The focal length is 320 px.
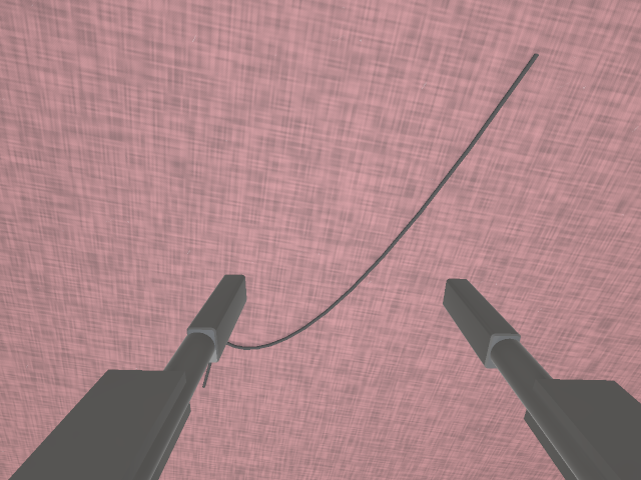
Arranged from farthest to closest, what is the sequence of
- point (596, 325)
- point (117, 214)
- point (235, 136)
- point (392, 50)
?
point (596, 325) → point (117, 214) → point (235, 136) → point (392, 50)

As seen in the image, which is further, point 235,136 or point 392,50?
point 235,136

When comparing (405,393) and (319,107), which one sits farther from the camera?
(405,393)

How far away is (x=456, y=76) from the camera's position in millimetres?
309

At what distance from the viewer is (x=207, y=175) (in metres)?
0.35

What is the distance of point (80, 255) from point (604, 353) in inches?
27.50

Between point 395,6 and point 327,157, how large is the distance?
148mm

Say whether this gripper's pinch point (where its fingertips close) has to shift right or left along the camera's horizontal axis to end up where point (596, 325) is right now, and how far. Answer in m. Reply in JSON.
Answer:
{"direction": "right", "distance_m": 0.353}

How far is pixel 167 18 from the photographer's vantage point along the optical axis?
294 millimetres

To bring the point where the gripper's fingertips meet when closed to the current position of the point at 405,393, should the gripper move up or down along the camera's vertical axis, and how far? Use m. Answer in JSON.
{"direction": "down", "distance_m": 0.204}

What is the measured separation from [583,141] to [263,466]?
64.1 centimetres

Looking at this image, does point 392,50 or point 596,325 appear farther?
point 596,325

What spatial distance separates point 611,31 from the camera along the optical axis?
294 mm

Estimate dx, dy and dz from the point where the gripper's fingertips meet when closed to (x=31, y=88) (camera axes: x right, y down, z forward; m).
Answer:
(-0.301, -0.175, 0.177)

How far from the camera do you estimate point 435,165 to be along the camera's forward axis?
34.1 cm

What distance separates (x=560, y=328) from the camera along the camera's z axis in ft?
1.38

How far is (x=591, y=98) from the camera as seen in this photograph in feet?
1.03

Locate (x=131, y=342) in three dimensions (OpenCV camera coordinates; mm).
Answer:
(-260, 142, 435)

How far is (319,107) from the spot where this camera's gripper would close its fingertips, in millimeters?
239

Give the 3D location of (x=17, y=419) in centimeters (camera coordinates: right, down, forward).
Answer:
(-47.4, 28.1, 49.5)

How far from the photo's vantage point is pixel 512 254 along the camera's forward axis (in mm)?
380

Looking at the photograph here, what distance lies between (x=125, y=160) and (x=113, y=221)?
3.00 inches

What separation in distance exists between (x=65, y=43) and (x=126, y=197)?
0.501 feet

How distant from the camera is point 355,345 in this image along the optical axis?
1.422ft

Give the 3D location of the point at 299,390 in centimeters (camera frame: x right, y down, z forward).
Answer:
(-3.0, 22.2, 46.5)

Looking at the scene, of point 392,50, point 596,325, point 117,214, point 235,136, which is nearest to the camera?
point 392,50

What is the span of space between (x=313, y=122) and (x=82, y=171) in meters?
0.26
